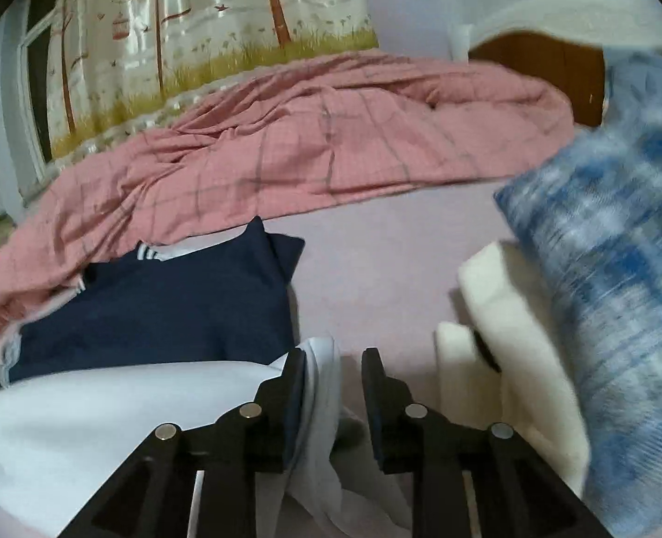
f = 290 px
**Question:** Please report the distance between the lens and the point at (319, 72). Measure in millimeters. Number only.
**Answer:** 529

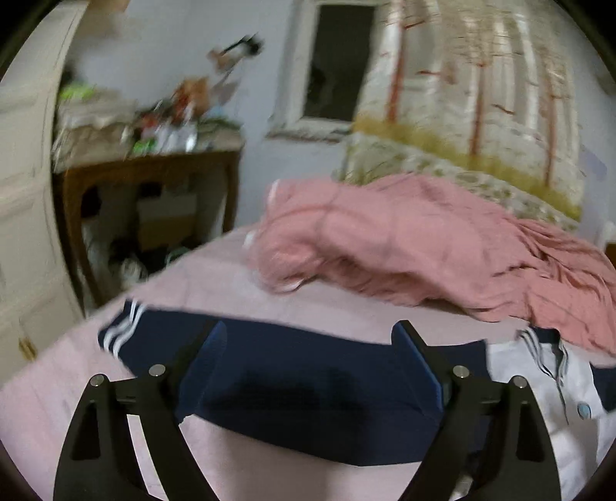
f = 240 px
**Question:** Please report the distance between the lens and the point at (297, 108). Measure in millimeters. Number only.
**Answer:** 1135

